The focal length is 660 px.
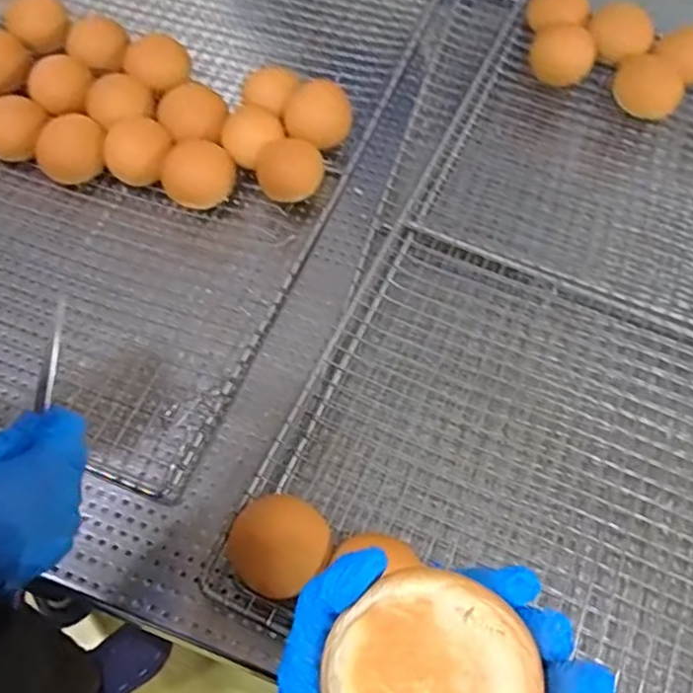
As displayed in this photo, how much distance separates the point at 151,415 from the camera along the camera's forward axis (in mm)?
615

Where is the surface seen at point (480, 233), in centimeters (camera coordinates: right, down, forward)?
(14.7, -12.2, 74.4)

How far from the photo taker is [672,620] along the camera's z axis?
0.529 m

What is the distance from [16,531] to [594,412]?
0.515m

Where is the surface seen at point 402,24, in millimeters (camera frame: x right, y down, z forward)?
(73, -422, 922)

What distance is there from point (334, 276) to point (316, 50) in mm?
371

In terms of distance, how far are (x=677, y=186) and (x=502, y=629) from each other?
729mm

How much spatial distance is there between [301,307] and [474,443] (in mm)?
226

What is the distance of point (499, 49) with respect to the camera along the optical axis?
2.824 feet

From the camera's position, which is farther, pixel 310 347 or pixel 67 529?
pixel 310 347

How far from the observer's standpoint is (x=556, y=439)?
0.625 m

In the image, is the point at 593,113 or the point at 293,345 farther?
the point at 593,113

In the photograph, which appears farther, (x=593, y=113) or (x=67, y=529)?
(x=593, y=113)

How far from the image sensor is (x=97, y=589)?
1.763 ft

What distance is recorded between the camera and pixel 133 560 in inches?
21.72

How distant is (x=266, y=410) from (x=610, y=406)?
337 mm

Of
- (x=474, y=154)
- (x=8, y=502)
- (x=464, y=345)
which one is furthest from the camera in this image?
(x=474, y=154)

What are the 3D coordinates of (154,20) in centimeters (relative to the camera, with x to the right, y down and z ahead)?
(-25.9, -43.5, 93.4)

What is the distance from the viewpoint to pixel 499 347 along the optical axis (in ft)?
2.177

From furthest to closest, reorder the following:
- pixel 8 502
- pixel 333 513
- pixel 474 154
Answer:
1. pixel 474 154
2. pixel 333 513
3. pixel 8 502

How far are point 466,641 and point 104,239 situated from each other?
0.643 m

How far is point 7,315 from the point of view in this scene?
0.682 metres

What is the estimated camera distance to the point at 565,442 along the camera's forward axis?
625 millimetres
